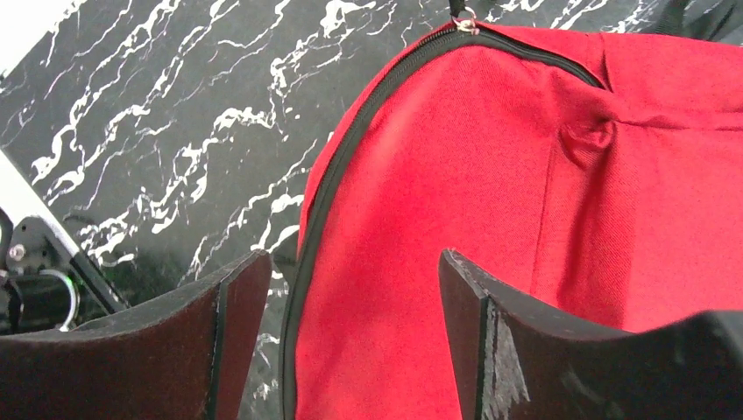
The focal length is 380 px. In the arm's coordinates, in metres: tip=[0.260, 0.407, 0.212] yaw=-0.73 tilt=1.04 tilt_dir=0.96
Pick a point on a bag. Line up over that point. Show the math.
Bag: pixel (533, 150)
Where the gripper would land: (405, 266)
Error right in the image: about 0.101 m
Error up in the image: about 0.081 m
Image right, in the arm's axes = (cos(yaw), sin(yaw)) = (cos(-0.73), sin(-0.73)) = (0.745, -0.667)
Image up, in the arm's axes = (-sin(yaw), cos(yaw)) = (0.667, 0.745)
Move = error right * image right + error up * image up = 0.101 * (0.745, -0.667) + 0.081 * (0.667, 0.745) = (0.129, -0.007) m
Goal = tip + move = (0.260, 0.407) + (0.129, -0.007) = (0.389, 0.400) m
Distance to move = sqrt(0.129^2 + (-0.007)^2) = 0.129 m
Lined up to begin with (within 0.02 m)? 0.129 >= 0.02, so no
